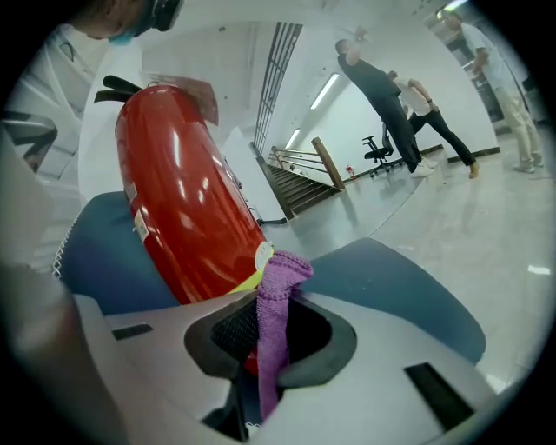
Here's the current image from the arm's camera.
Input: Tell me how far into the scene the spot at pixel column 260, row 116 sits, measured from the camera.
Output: About 3.61 m.
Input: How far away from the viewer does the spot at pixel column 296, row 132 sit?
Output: About 3.46 m.
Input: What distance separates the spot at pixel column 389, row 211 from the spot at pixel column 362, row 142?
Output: About 2.83 m.
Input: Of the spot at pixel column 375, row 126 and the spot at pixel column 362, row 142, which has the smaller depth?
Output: The spot at pixel column 375, row 126.
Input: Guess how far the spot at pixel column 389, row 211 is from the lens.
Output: About 0.63 m.
